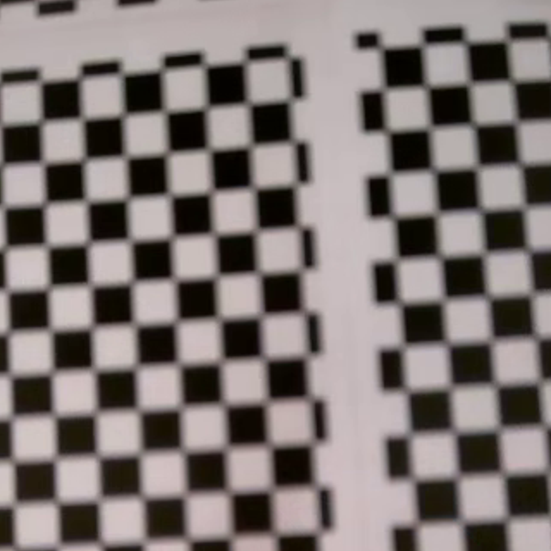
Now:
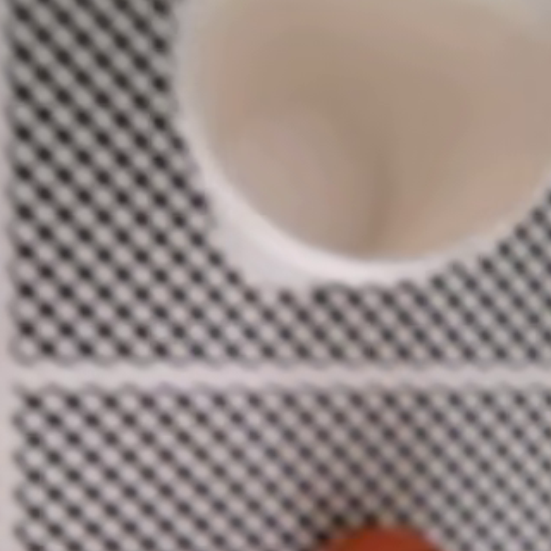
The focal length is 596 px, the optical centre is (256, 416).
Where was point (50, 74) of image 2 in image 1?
out of view
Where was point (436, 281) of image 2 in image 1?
out of view
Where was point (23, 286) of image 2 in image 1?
out of view
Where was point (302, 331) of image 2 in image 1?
out of view
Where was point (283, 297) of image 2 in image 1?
out of view
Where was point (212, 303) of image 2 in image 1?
out of view
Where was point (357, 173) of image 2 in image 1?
out of view
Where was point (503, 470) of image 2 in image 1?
out of view
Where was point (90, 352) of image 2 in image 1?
out of view
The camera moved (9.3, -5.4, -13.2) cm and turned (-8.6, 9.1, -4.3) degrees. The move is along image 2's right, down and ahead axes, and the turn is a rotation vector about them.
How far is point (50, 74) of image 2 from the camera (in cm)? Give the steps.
Same point in image 1: out of view, so can't triangulate
Estimated depth ≈ 20.4 cm
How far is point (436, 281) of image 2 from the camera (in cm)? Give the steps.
Same point in image 1: out of view, so can't triangulate
Estimated depth ≈ 23.2 cm
